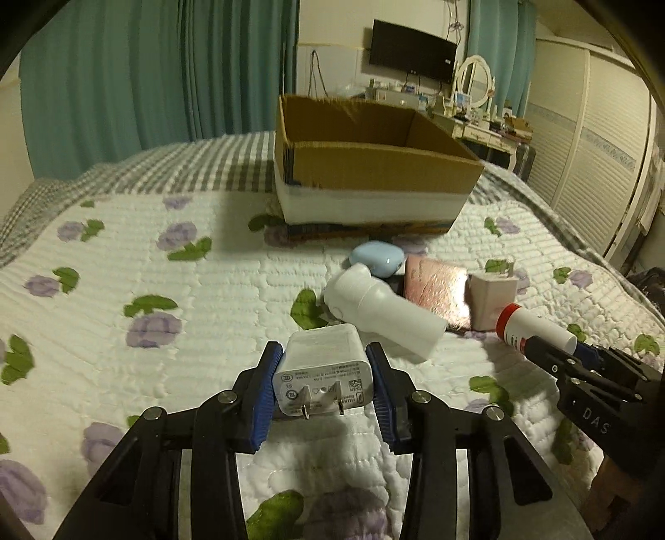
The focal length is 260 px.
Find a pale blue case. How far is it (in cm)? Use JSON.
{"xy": [376, 260], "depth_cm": 23.2}
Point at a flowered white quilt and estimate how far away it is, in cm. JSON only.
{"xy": [166, 291], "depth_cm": 19.7}
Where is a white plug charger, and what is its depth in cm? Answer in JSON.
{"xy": [322, 368], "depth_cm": 9.0}
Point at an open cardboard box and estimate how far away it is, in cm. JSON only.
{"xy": [374, 166], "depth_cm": 19.5}
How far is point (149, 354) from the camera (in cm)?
14.9
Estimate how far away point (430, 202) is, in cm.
24.0
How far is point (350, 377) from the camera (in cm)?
9.0
